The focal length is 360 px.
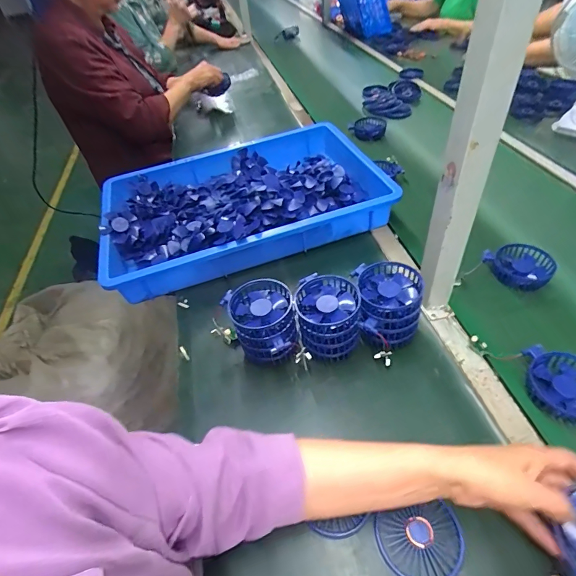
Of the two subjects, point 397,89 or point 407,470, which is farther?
point 397,89

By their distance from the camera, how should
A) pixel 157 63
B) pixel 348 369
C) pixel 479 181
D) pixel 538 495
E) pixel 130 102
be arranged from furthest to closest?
pixel 157 63 > pixel 130 102 > pixel 348 369 > pixel 479 181 > pixel 538 495

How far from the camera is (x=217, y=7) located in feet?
5.869

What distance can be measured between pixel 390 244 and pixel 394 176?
15.8cm

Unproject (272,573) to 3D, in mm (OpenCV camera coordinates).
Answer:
(-16, 296, 376)

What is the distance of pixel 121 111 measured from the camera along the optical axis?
3.514 ft

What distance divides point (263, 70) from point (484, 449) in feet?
4.446

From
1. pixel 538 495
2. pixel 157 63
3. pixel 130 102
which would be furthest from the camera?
pixel 157 63

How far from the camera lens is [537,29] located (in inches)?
40.96

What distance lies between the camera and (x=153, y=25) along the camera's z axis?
1.493 m

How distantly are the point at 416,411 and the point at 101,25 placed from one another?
123.8 centimetres

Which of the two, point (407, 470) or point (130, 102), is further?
point (130, 102)

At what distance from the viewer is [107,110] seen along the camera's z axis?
1083mm

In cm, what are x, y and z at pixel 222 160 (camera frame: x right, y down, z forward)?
(-15.5, -30.1, 85.7)

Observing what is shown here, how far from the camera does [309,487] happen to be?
1.172ft

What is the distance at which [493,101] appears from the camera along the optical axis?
357 millimetres

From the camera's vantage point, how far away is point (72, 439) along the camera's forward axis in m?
0.230

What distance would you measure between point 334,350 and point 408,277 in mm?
148

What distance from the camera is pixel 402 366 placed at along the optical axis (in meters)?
0.515

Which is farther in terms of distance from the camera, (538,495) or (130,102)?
(130,102)

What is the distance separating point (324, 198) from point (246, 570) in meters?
0.576

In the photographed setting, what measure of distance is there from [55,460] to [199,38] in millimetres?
1791

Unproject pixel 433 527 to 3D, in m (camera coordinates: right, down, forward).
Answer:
(0.153, 0.251, 0.381)
